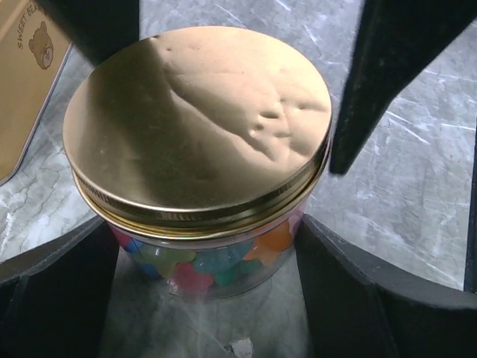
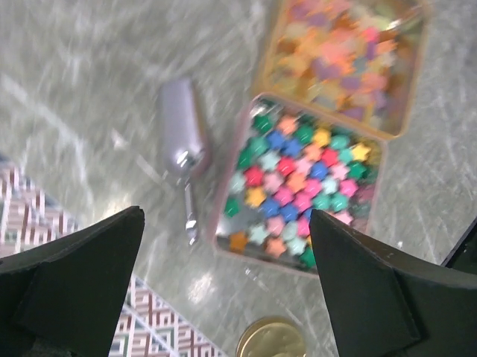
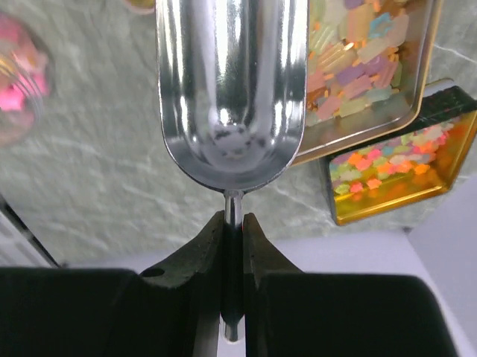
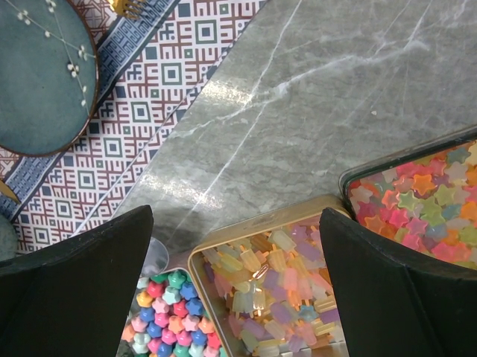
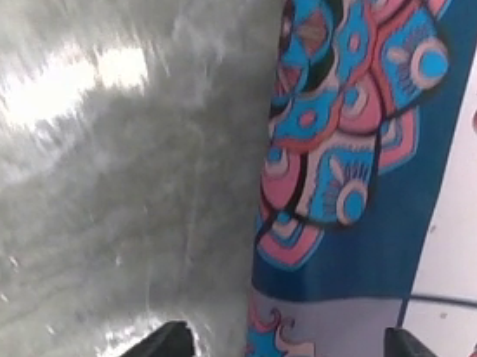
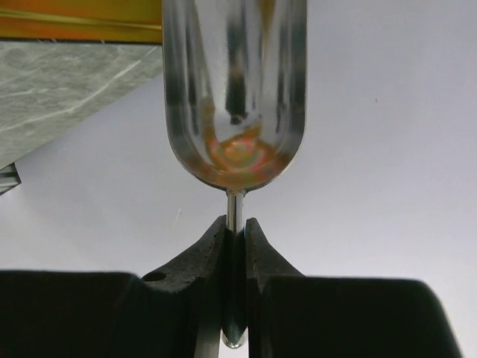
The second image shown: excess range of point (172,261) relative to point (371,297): 24.1 centimeters
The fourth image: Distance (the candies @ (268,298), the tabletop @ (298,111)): 22.5 centimeters
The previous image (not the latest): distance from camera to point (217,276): 17.3 centimeters
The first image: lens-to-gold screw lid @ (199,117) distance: 9.7 centimeters
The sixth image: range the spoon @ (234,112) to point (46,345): 10.1 centimeters
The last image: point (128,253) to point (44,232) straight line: 15.7 centimeters
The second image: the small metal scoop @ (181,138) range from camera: 30.6 centimeters
